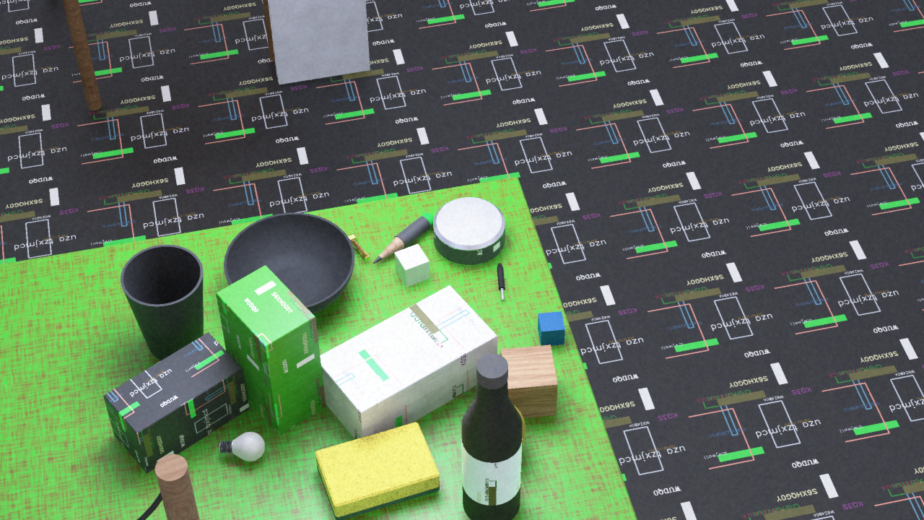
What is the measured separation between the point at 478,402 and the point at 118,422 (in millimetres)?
412

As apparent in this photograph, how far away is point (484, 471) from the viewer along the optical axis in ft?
5.58

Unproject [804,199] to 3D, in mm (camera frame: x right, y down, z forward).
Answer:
(646, -114, 3233)

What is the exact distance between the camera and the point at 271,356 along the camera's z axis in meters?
1.75

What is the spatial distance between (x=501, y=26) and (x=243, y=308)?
6.246 ft

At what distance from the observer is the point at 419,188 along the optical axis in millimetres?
3261

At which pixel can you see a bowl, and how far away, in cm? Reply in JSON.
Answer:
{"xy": [295, 256], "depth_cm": 201.5}

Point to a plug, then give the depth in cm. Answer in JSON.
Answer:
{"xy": [501, 280], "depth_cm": 198.6}

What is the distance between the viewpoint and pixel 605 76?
3465 millimetres

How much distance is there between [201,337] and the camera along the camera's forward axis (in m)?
1.85

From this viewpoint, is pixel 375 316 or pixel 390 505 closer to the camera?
pixel 390 505

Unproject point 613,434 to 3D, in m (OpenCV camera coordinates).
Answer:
(0.254, 0.292, 2.877)

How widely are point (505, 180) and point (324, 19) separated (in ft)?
4.41

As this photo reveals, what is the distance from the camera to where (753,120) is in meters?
3.38

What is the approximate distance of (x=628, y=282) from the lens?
310.0 centimetres

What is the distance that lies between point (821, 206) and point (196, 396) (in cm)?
173.1

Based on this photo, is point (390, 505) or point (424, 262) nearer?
point (390, 505)

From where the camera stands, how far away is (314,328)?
69.79 inches

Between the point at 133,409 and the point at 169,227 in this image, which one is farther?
the point at 169,227
